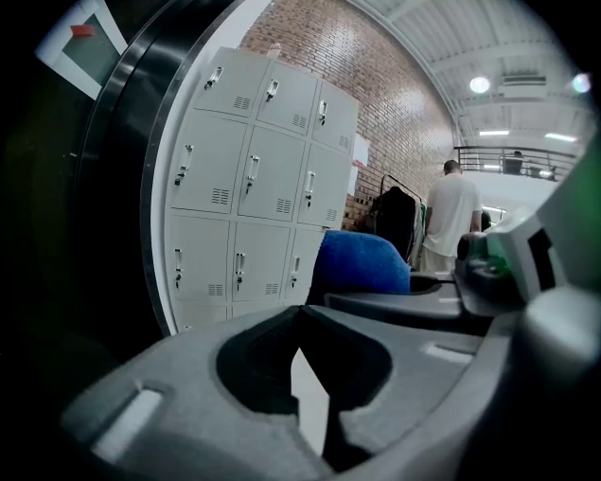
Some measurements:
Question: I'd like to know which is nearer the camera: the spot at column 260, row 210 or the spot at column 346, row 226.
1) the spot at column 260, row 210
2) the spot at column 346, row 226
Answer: 1)

